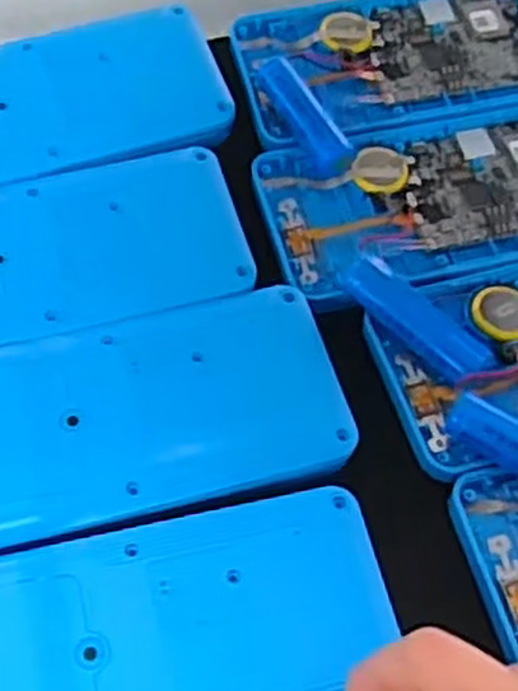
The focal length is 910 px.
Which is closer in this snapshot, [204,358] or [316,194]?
[204,358]

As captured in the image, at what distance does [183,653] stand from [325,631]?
0.04 m

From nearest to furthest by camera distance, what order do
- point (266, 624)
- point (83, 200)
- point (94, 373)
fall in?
point (266, 624)
point (94, 373)
point (83, 200)

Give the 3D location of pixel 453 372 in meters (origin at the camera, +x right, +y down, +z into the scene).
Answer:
(0.060, 0.008, 0.286)

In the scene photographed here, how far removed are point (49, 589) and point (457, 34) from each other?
0.843 feet

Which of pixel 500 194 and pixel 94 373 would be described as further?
pixel 500 194

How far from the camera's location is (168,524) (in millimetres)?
257

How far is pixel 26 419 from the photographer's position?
0.27m

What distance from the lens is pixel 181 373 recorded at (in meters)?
0.28

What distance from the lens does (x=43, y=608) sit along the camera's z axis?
0.794 ft

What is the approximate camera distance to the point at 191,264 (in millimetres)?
297

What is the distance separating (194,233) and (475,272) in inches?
3.78

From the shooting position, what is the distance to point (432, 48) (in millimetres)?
354

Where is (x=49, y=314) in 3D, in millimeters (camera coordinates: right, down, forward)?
(-67, -10, 283)

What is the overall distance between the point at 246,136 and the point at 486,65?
99 mm

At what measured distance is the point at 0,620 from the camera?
240mm

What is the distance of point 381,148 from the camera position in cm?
32.9

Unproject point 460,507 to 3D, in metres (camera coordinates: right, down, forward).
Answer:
(0.058, 0.047, 0.272)

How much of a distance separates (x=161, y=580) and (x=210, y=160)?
0.15m

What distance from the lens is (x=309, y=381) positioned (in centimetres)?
28.0

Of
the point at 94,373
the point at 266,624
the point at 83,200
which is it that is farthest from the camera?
the point at 83,200

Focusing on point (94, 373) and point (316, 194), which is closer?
point (94, 373)
